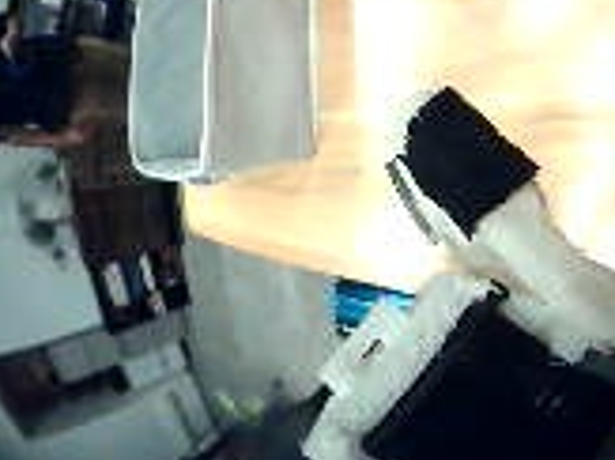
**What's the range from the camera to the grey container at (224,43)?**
22.6 cm.

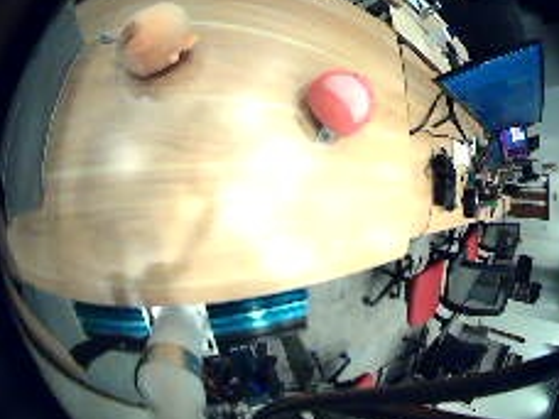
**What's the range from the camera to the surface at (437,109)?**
52.0 cm.

